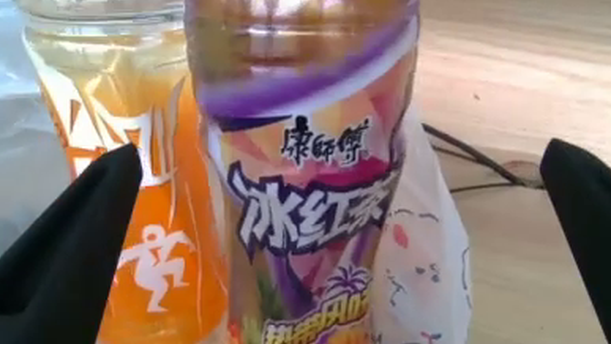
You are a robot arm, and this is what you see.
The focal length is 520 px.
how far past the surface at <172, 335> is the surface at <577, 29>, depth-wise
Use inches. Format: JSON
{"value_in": 7.0}
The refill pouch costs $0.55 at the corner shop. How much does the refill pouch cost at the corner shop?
The refill pouch costs $0.55.
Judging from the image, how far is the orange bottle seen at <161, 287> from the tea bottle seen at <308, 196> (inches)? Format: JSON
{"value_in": 4.1}
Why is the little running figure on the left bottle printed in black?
It's white, not black.
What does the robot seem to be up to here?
Reaching for a drink bottle
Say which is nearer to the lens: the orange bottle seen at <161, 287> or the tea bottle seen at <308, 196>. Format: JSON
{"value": "tea bottle"}
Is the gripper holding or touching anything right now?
The gripper doesn't seem to be holding anything, as its black fingers are open on either side of a bottle.
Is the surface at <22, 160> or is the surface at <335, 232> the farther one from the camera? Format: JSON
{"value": "surface at <22, 160>"}
